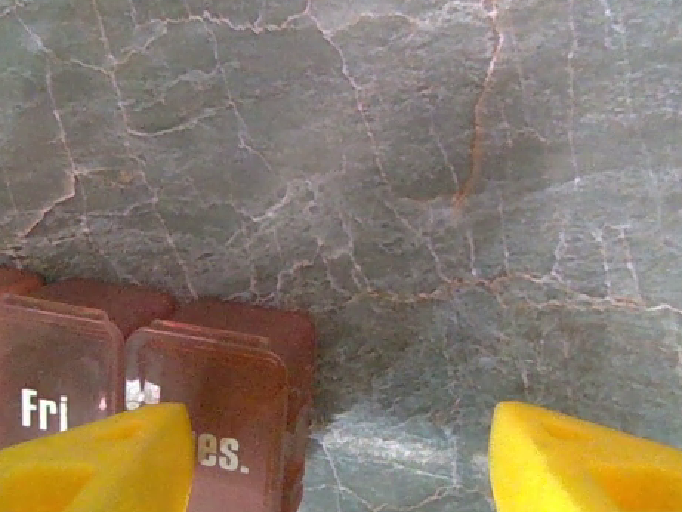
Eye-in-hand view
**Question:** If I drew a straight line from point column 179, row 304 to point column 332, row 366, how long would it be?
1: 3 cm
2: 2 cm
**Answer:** 1: 3 cm

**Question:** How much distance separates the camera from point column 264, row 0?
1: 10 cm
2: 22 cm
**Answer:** 1: 10 cm

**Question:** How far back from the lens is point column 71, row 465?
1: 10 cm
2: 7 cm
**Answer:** 2: 7 cm

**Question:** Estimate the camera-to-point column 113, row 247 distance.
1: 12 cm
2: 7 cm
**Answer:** 1: 12 cm

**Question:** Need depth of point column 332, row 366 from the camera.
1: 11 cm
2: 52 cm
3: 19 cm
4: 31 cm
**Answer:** 1: 11 cm

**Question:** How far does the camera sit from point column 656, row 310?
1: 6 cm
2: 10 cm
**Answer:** 2: 10 cm

